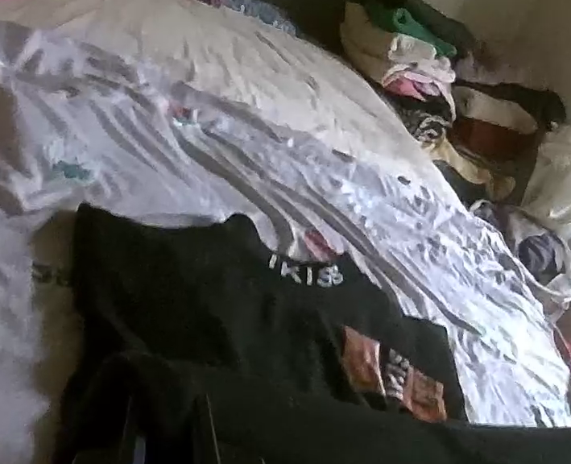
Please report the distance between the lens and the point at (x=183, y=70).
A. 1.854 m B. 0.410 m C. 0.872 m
C. 0.872 m
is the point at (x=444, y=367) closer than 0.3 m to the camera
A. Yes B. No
B. No
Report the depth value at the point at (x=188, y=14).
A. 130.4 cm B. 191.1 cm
A. 130.4 cm
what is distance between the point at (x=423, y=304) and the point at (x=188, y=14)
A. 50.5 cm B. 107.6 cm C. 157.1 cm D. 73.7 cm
B. 107.6 cm
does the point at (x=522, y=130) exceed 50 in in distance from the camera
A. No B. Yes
B. Yes
